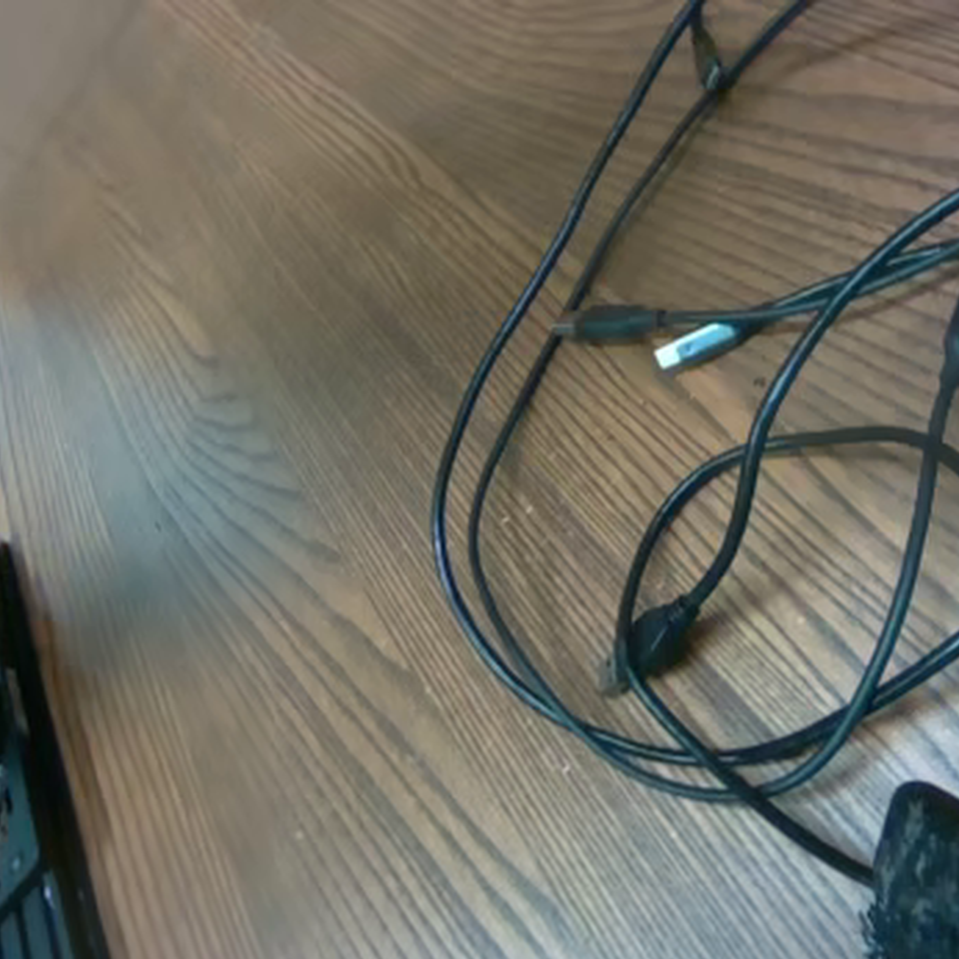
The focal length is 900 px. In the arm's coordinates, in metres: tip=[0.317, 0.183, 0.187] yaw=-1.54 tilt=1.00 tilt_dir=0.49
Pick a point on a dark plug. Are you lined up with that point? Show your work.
Dark plug: at (663, 625)
Going straight down, the gripper lands at: (856, 870)
Error right in the image: about -0.043 m
Error up in the image: about 0.072 m
Image right, in the arm's axes = (cos(yaw), sin(yaw)) = (cos(-1.54), sin(-1.54)) = (0.031, -1.000)
Image up, in the arm's axes = (-sin(yaw), cos(yaw)) = (1.000, 0.031)
Move = error right * image right + error up * image up = -0.043 * (0.031, -1.000) + 0.072 * (1.000, 0.031) = (0.071, 0.045) m
Goal = tip + move = (0.317, 0.183) + (0.071, 0.045) = (0.388, 0.228) m
Length of the move = sqrt(0.071^2 + 0.045^2) = 0.084 m
Lined up (within 0.02 m)? 0.084 >= 0.02, so no
